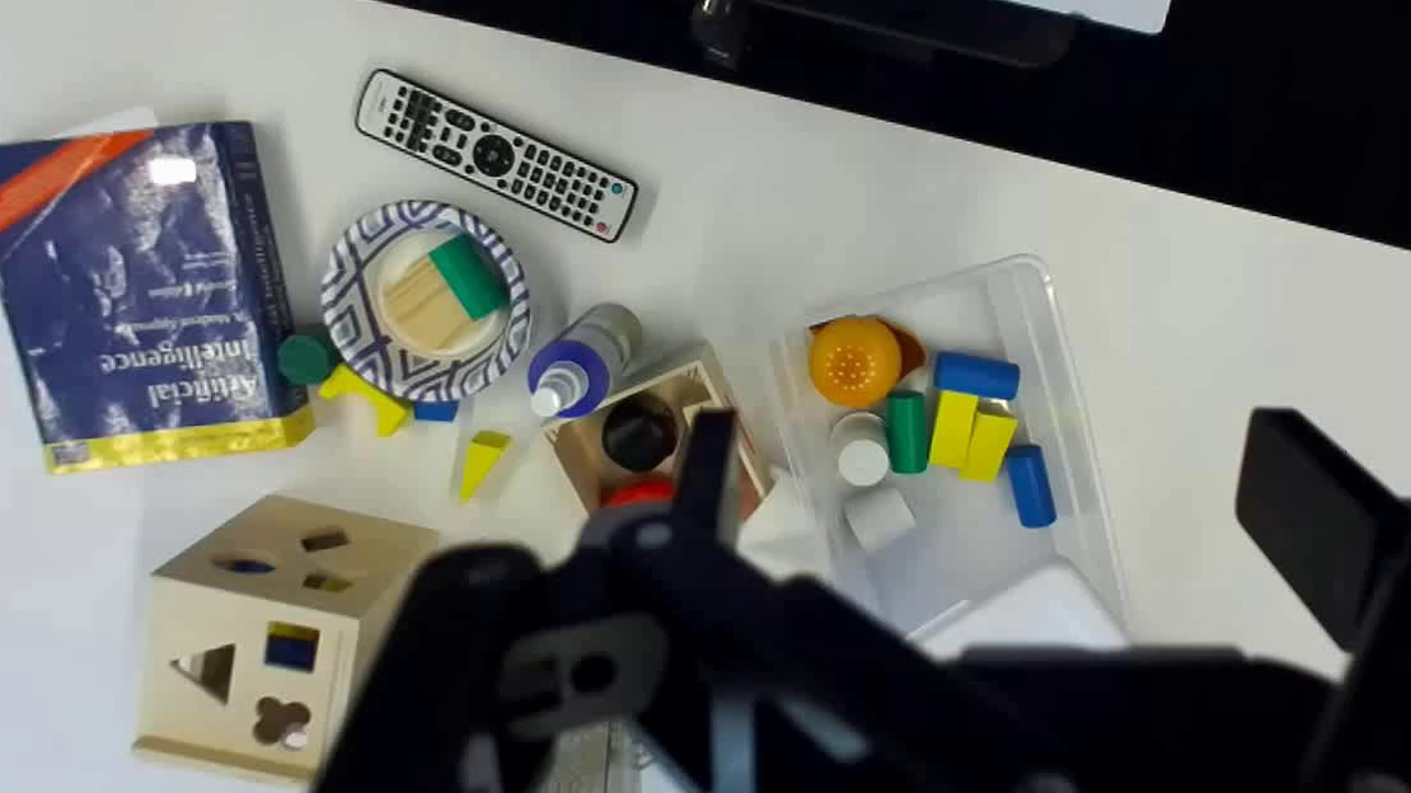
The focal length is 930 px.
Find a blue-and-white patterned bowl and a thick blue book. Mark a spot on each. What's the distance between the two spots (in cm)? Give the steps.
Blue-and-white patterned bowl: at (355, 263), depth ≈ 68.9 cm
Thick blue book: at (139, 285), depth ≈ 66.5 cm
Gap in the image plane ≈ 14.3 cm
Depth gap = 68.9 − 66.5 = 2.4 cm
Distance = √(gap in the image plane² + depth gap²) = √(14.3² + 2.4²) = 14.5 cm
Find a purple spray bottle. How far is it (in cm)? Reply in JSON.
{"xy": [586, 359], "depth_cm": 60.0}
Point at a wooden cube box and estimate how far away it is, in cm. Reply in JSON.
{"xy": [231, 615], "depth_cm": 63.0}
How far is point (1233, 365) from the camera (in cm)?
74.8
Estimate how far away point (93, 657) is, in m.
0.782
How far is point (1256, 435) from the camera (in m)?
0.154
